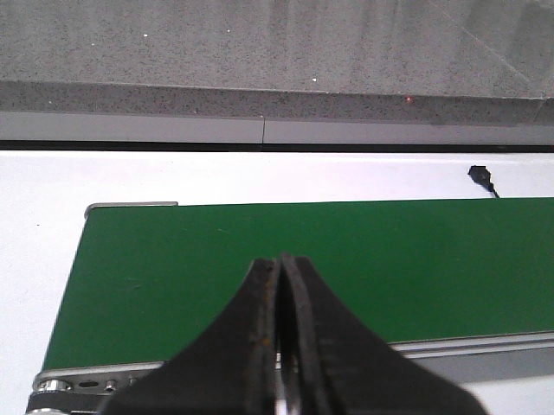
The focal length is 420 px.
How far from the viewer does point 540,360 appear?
0.364 m

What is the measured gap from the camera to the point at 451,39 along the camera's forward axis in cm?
73.0

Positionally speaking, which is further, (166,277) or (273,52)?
(273,52)

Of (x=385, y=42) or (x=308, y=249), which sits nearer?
(x=308, y=249)

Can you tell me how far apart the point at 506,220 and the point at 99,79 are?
0.471m

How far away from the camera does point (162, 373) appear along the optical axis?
6.2cm

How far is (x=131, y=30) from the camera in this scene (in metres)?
0.629

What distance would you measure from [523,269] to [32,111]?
1.809ft

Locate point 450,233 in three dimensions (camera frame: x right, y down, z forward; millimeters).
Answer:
(160, 42, 396)

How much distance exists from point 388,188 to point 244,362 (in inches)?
20.05

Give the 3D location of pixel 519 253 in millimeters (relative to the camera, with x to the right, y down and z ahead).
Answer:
(217, 59, 383)

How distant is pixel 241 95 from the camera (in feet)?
1.735

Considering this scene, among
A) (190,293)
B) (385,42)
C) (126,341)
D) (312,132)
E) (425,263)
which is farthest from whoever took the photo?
(385,42)

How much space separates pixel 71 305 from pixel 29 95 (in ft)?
1.013

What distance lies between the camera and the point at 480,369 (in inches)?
13.91

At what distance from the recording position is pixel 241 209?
0.396m

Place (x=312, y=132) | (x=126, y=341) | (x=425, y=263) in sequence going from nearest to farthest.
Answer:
(x=126, y=341) → (x=425, y=263) → (x=312, y=132)

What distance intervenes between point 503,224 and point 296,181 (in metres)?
0.240

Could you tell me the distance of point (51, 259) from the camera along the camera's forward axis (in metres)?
0.416

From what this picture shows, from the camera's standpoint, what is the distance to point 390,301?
33.2 cm

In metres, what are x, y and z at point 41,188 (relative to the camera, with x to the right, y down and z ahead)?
(-0.271, 0.001, 0.492)
